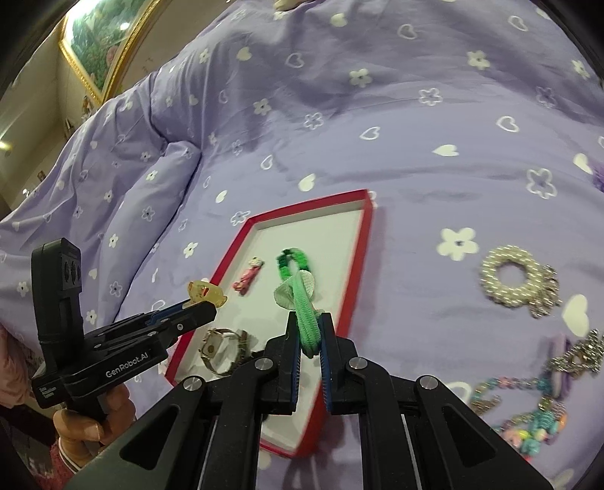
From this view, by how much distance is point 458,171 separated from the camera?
230 mm

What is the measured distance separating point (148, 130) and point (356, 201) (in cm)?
90.8

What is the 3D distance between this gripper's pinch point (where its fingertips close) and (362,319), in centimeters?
8.7

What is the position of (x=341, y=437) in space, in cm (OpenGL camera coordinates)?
(2.6, -13.4, -13.5)

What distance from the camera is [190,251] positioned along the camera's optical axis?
18.19 inches

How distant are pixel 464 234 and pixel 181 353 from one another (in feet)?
1.200

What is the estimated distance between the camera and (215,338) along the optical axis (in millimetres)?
260

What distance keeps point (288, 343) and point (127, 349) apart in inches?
4.13

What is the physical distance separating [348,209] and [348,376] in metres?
0.259

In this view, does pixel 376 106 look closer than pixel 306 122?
Yes

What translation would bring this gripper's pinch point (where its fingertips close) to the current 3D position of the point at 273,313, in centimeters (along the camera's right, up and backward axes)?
(-3.9, -2.6, -12.9)

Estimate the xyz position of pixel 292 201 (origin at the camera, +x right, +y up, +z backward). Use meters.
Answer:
(-0.025, 0.101, -0.399)

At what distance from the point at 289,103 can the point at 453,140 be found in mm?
356

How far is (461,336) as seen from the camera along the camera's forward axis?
0.145 m

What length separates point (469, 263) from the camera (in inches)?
6.91

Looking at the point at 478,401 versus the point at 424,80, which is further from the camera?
the point at 424,80

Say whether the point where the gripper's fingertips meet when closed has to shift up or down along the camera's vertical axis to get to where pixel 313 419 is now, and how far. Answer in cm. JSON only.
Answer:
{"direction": "down", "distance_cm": 7.7}

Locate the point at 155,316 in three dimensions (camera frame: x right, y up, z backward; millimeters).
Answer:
(-140, -53, -177)

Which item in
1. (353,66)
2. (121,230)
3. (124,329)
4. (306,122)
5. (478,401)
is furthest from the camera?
(121,230)

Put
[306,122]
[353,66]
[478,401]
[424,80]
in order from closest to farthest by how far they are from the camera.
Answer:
[478,401] → [424,80] → [353,66] → [306,122]

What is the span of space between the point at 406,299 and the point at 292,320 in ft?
0.405

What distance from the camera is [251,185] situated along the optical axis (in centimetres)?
48.5

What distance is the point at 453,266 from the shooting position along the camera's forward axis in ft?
0.601

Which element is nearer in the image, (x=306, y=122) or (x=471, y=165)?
(x=471, y=165)

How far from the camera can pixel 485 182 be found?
0.661 ft

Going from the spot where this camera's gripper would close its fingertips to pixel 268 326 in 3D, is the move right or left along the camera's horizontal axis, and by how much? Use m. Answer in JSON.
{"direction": "left", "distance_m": 0.044}

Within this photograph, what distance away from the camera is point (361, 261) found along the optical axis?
0.755 ft
